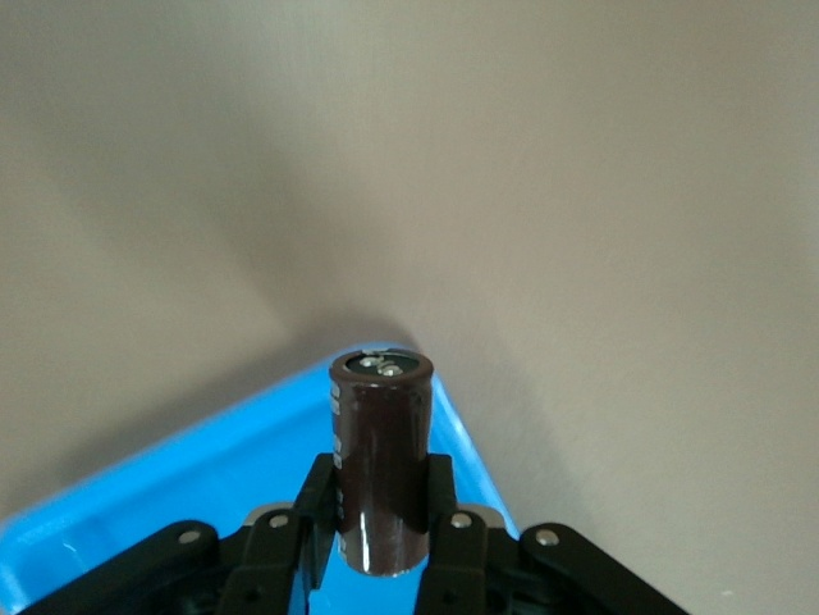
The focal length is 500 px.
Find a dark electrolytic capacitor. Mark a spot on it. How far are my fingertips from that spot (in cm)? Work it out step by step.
Where the fingertips would meet: pixel (382, 500), depth ≈ 16.4 cm
Dark electrolytic capacitor: pixel (381, 387), depth ≈ 13.0 cm
Forward = object depth − fingertip depth = 13.0 − 16.4 = -3.4 cm
Right of the fingertips ≈ 0.2 cm
Down from the fingertips ≈ -4.3 cm
Total distance = √(forward² + right² + down²) = √((-3.4)² + 0.2² + (-4.3)²) = 5.5 cm
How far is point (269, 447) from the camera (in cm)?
27.8
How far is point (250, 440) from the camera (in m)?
0.276
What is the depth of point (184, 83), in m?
0.244
